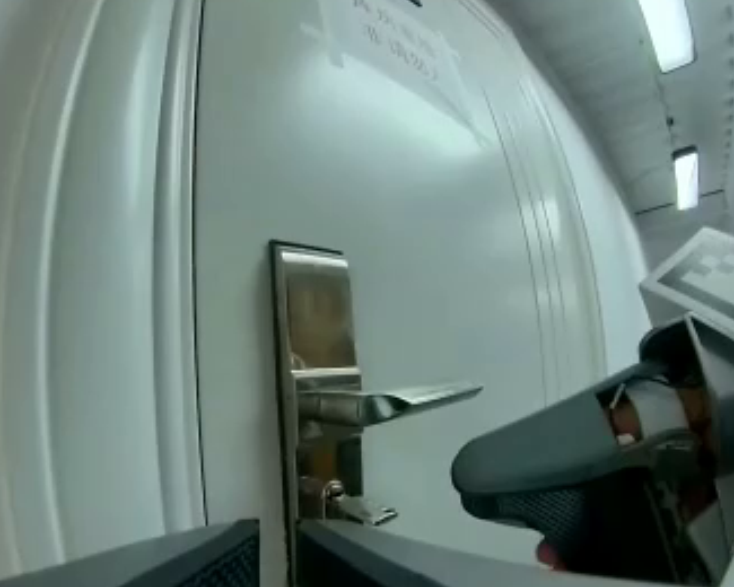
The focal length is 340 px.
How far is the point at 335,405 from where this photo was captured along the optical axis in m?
0.229

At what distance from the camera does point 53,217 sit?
5.42 inches

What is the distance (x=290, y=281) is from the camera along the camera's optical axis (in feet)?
0.809

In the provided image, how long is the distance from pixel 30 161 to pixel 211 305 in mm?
145

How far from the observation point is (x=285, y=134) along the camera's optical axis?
288 mm

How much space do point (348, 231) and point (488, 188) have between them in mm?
332

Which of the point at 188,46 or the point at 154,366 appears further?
the point at 188,46

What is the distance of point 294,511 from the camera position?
204 mm

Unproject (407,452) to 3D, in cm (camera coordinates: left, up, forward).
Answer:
(-4.2, -14.5, 29.9)

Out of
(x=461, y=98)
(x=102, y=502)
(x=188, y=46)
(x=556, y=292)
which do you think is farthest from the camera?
(x=556, y=292)

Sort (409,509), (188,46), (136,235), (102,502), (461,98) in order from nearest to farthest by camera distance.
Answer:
(102,502) < (136,235) < (188,46) < (409,509) < (461,98)

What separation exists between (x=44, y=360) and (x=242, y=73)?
0.283 meters

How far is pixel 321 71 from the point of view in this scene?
345 mm

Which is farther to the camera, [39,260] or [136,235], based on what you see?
[136,235]

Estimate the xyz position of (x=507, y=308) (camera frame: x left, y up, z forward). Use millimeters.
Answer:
(-201, -17, 496)

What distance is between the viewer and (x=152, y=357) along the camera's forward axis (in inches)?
6.49

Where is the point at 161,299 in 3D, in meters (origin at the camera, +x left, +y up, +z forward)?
(0.121, 0.000, 0.179)

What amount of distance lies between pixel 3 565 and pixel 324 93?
45.3 cm

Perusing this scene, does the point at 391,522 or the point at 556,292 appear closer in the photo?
the point at 391,522

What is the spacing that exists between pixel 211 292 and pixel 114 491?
0.137 m

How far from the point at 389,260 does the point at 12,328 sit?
30.1 centimetres

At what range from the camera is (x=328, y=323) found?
0.854ft

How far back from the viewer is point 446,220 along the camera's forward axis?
0.429m
